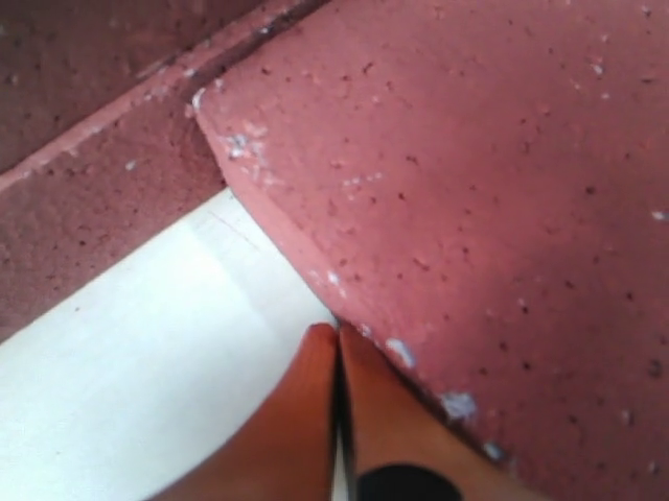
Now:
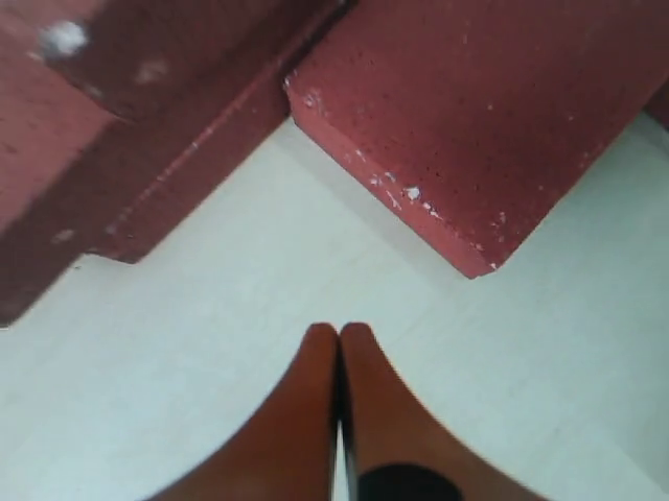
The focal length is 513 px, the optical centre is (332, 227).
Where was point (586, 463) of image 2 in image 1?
out of view
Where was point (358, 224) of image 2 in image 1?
hidden
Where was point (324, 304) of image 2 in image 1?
out of view
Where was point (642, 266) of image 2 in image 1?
out of view
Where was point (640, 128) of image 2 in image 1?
out of view
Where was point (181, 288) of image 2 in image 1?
out of view
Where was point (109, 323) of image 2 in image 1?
out of view
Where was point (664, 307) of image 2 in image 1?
out of view
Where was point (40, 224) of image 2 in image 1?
out of view
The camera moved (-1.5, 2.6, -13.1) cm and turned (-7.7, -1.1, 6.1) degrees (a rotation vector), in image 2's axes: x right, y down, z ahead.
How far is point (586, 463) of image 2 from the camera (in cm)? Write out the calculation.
In image 1: out of view, so can't triangulate
Depth ≈ 23.4 cm
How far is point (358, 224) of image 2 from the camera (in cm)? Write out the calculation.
In image 1: hidden, so can't triangulate
Depth ≈ 26.0 cm
